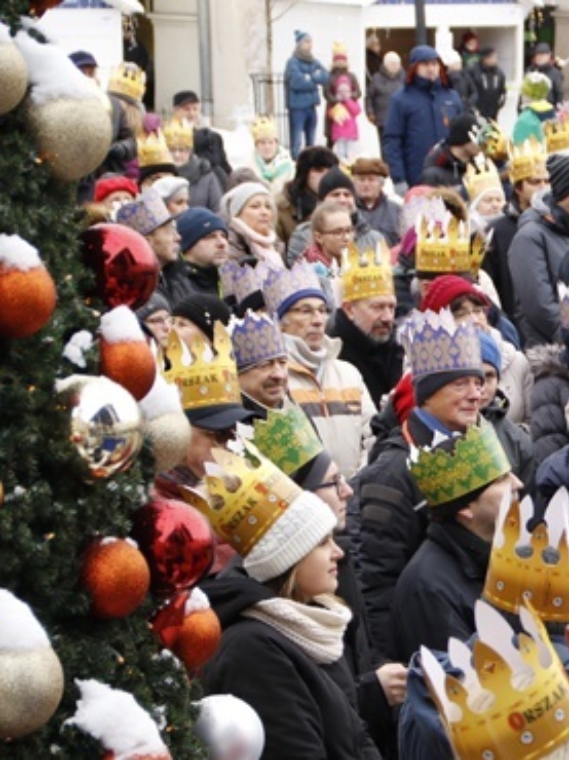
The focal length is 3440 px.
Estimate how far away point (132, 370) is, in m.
5.924
